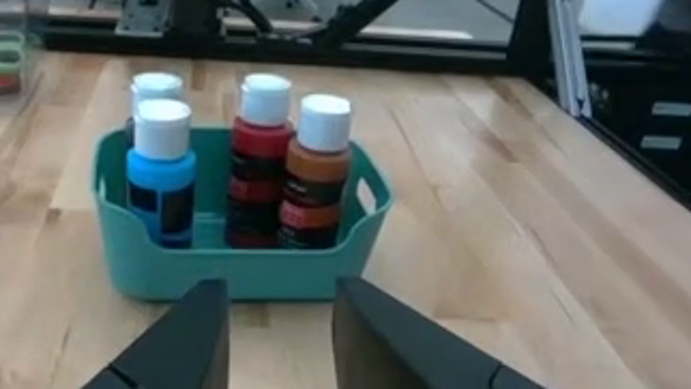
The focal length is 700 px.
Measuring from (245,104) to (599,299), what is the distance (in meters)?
0.229

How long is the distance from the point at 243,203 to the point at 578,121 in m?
0.412

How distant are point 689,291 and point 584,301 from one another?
0.073 metres

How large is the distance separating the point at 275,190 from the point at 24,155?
0.211 metres

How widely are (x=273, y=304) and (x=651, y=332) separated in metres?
0.203

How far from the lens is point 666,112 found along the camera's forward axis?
0.844 meters

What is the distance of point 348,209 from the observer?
401 millimetres

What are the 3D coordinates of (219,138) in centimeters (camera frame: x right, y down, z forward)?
(-7.6, -3.4, 41.2)

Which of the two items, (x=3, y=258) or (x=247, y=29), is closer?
(x=3, y=258)

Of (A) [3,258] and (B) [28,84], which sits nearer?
(A) [3,258]

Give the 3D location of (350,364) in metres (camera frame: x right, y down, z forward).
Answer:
(0.000, 0.023, 0.096)

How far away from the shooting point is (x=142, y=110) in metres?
0.317

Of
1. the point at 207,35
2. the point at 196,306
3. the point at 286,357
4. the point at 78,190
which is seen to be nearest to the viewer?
the point at 196,306

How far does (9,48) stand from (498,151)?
16.01 inches

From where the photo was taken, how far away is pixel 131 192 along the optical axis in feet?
1.070

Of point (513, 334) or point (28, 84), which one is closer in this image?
point (513, 334)

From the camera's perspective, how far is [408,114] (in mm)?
652

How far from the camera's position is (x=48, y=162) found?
0.470m

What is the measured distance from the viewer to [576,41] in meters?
0.737

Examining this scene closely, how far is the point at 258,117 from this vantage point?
370 mm

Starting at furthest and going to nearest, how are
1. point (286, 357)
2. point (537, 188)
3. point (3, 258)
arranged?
1. point (537, 188)
2. point (3, 258)
3. point (286, 357)

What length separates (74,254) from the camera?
14.88 inches

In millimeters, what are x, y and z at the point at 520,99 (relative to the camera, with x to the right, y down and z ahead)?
(169, -95, 732)
